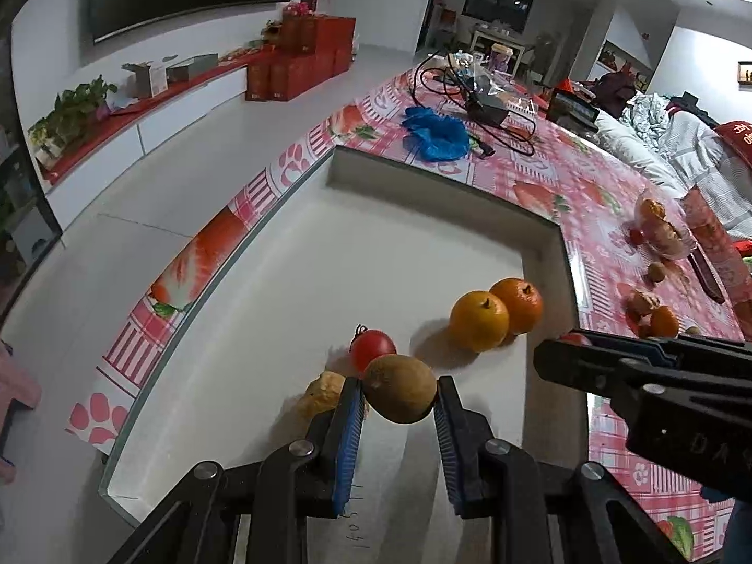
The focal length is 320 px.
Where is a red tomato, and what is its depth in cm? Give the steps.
Position in the image: (368, 344)
Endpoints: (350, 356), (385, 334)
Size in pixels = sqrt((385 - 350)^2 + (356 - 334)^2) = 41 px
Physical size: about 2.0 cm
Depth = focal length * physical size / size in pixels = 320 * 2.0 / 41 = 15.6 cm
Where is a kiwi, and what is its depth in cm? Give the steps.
Position in the image: (398, 384)
Endpoints: (363, 376), (433, 400)
Size in pixels = sqrt((433 - 363)^2 + (400 - 376)^2) = 74 px
Physical size: about 2.6 cm
Depth = focal length * physical size / size in pixels = 320 * 2.6 / 74 = 11.2 cm
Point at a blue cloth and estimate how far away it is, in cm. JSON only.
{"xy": [438, 137], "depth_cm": 35.3}
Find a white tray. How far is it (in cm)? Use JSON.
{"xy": [377, 243], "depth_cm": 22.8}
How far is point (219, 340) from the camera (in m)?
0.158
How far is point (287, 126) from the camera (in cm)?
143.8
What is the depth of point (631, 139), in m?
1.431
